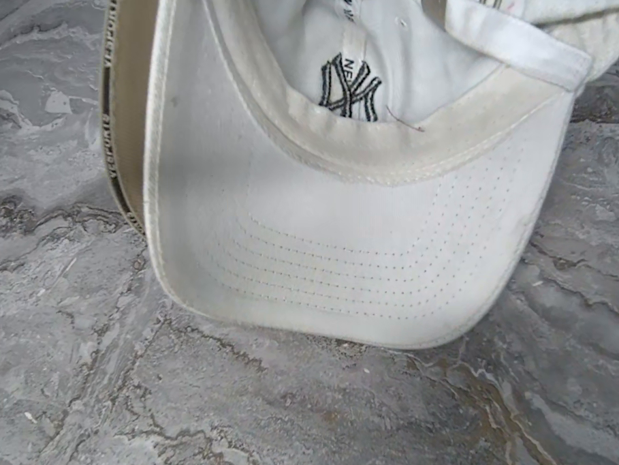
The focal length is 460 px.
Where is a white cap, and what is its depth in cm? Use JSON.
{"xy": [382, 37], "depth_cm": 23.9}
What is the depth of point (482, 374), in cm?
22.7
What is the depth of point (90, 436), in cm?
26.5
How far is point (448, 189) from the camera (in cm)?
22.4
